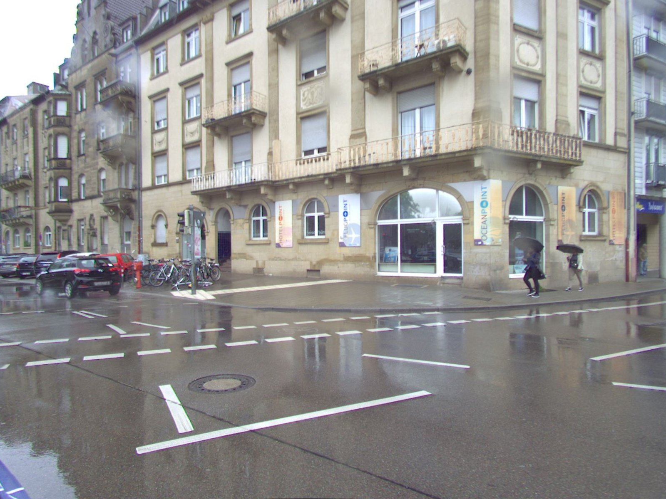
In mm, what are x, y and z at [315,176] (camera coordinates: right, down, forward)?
(-802, -3159, 18305)

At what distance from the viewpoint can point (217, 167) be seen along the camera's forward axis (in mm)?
23131

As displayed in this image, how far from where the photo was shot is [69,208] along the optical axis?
1356 inches

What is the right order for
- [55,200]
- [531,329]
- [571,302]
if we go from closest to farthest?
[571,302]
[531,329]
[55,200]

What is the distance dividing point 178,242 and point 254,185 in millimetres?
8423

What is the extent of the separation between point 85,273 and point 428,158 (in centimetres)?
1228

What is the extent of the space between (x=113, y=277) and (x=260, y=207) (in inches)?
443

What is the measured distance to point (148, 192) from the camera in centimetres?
2722

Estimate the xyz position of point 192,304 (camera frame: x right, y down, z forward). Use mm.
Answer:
(-4374, 1653, 12675)

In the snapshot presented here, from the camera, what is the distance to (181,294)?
1529 centimetres

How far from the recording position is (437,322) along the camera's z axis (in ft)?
52.0

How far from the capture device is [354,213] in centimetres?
1774

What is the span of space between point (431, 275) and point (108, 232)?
83.9ft

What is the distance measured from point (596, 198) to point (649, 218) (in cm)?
1354

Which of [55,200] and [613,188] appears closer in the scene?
[613,188]

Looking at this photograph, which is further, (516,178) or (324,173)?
(324,173)

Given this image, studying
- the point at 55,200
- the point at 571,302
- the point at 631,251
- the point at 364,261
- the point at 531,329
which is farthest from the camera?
the point at 55,200

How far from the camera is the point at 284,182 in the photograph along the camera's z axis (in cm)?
1950

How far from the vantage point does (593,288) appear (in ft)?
52.5

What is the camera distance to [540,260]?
1376 cm

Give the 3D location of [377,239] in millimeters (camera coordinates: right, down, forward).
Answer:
(1821, -395, 17403)

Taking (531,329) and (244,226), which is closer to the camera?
(531,329)

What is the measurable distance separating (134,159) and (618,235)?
2837 centimetres
